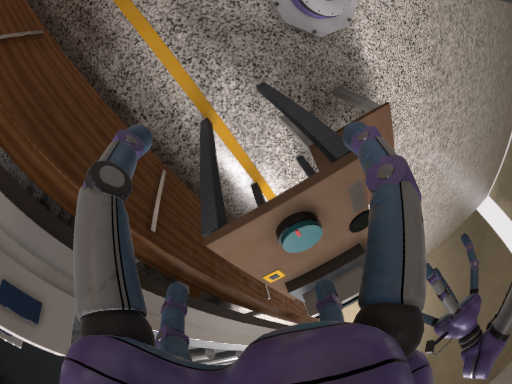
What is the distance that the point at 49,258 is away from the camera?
316 millimetres

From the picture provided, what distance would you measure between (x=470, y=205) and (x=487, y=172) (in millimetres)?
1138

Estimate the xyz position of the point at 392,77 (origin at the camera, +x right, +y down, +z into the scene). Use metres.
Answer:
(0.962, -0.807, 1.109)

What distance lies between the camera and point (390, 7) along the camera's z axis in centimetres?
77.0

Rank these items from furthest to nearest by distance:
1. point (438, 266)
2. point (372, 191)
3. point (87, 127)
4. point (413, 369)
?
point (438, 266), point (87, 127), point (372, 191), point (413, 369)

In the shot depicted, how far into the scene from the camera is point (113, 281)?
0.151ft

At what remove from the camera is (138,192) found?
0.675 meters

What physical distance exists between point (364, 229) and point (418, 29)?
1.568m

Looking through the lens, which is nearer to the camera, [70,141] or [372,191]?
[372,191]

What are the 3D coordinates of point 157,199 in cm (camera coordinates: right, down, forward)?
(-37.8, 2.9, 74.7)

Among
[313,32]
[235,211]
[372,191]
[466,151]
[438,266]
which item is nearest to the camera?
[372,191]

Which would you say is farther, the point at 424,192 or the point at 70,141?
the point at 424,192

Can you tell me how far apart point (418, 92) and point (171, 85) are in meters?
1.796

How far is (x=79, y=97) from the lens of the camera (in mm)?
531

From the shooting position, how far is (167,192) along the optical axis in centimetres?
86.3

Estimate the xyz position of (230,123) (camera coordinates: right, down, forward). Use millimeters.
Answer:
(-143, -384, 1131)

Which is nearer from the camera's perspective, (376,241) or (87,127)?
(376,241)

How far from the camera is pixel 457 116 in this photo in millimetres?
1461

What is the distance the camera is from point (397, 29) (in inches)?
34.42

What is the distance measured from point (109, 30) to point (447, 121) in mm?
2864

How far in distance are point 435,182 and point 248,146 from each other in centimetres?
260.3

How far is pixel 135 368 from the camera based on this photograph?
2.8 cm

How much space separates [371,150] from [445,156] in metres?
2.888
